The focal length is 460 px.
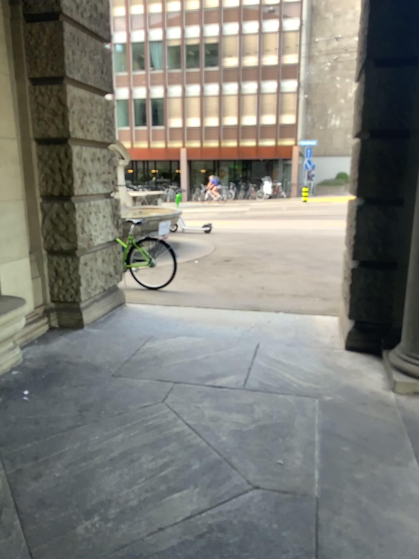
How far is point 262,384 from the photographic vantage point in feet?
10.6

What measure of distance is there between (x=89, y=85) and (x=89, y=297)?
79.5 inches

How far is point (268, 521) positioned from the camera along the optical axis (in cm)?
195

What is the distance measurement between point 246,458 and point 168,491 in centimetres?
47

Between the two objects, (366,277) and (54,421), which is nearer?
(54,421)

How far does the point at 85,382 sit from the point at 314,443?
1647 millimetres

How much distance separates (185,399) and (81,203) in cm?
232

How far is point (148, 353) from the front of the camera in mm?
3799

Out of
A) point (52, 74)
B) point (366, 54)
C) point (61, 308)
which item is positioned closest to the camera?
point (366, 54)

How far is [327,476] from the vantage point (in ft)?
7.39

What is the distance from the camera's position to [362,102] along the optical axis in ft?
12.0

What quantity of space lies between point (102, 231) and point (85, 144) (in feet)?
2.98

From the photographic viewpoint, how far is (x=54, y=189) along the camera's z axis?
427 centimetres

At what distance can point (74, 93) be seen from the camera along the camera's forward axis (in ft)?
13.7

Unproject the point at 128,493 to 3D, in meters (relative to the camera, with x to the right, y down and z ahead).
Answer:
(-0.37, 1.03, 2.12)

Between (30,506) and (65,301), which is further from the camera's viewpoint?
(65,301)

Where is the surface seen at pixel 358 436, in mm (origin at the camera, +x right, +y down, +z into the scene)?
(849, 928, 2590)

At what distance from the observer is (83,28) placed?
159 inches

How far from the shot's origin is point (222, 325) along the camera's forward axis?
14.9ft

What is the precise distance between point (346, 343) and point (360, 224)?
39.5 inches

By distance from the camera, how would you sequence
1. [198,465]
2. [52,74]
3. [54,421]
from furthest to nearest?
[52,74] → [54,421] → [198,465]

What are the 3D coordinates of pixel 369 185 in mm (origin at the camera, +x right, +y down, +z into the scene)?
(1285, -704, 3656)

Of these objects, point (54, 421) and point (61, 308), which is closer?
point (54, 421)
